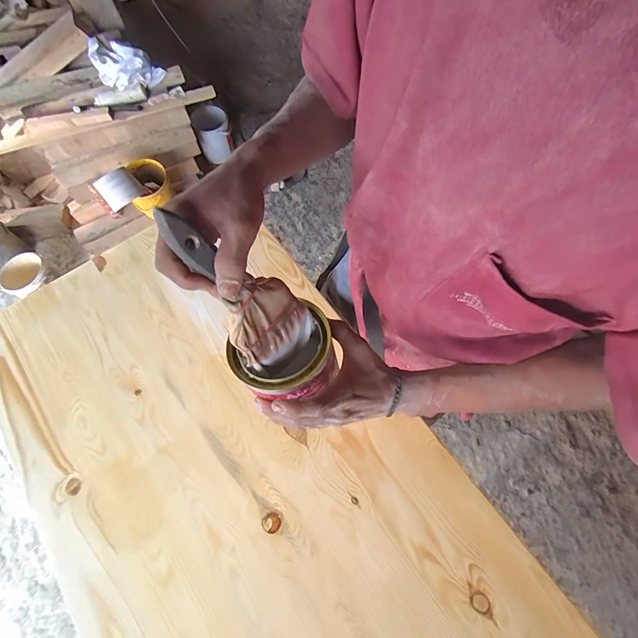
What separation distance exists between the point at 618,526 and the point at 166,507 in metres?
1.463

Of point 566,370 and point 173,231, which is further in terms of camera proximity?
point 566,370

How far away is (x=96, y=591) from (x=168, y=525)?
0.132m

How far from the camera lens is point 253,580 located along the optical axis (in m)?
0.512

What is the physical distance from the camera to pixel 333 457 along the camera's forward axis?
1.858 feet

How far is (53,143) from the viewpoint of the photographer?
1349 millimetres

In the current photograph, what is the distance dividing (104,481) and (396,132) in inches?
25.38

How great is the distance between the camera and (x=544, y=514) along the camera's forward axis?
3.893ft

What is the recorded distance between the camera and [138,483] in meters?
0.552

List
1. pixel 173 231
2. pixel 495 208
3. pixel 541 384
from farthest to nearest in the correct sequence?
1. pixel 541 384
2. pixel 173 231
3. pixel 495 208

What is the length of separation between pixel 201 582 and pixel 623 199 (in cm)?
65.6

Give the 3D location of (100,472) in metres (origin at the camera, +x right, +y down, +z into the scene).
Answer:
(-0.359, 0.252, 0.559)

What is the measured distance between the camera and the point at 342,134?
0.399 metres

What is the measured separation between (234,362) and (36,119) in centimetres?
164.3

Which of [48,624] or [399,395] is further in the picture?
[48,624]

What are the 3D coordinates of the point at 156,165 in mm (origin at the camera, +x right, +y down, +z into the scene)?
(-697, -658, 1456)

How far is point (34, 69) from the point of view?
1.315m

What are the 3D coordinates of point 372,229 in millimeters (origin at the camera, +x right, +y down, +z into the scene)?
(55, -90, 344)

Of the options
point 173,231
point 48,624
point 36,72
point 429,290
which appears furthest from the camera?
point 36,72

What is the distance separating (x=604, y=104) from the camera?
139 mm

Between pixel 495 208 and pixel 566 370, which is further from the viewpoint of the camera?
pixel 566 370

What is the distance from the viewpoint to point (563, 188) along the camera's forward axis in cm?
16.7

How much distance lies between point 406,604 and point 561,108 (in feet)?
2.020
